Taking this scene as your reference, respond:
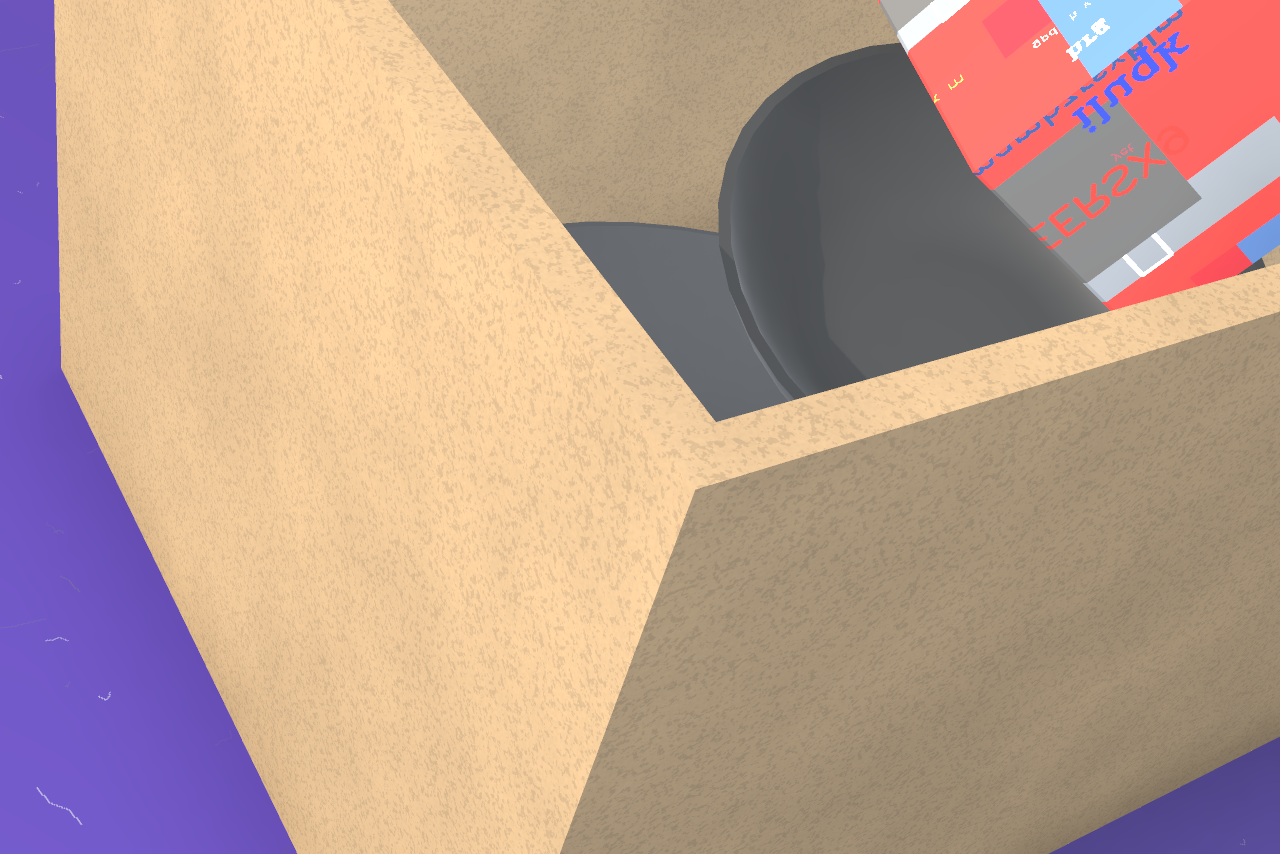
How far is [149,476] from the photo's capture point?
44.2cm

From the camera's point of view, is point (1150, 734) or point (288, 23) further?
point (1150, 734)

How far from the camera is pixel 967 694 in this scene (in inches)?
12.85

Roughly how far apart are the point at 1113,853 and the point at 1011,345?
262 mm

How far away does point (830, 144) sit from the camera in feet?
1.437

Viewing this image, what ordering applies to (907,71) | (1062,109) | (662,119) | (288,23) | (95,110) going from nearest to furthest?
(288,23), (1062,109), (95,110), (907,71), (662,119)

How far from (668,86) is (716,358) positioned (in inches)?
3.67

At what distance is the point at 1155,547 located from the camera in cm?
32.3

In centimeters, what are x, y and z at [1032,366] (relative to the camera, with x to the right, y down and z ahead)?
(5.8, -0.9, 24.7)

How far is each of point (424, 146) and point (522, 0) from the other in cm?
23.8

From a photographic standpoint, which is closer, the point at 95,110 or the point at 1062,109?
the point at 1062,109

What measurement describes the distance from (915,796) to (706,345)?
7.68 inches

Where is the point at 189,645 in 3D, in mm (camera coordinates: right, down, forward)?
(-120, 58, 442)

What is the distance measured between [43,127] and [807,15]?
0.265 meters

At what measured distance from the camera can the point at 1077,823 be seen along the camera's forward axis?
0.451m

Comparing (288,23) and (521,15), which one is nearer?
(288,23)

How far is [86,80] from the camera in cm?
40.5

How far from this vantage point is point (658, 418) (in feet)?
0.724

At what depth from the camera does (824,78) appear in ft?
1.402

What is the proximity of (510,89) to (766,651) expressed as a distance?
28.4cm

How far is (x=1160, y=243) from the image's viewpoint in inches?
13.41

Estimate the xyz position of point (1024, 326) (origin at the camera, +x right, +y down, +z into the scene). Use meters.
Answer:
(0.103, -0.027, 0.444)

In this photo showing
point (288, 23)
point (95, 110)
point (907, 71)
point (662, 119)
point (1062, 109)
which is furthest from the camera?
point (662, 119)
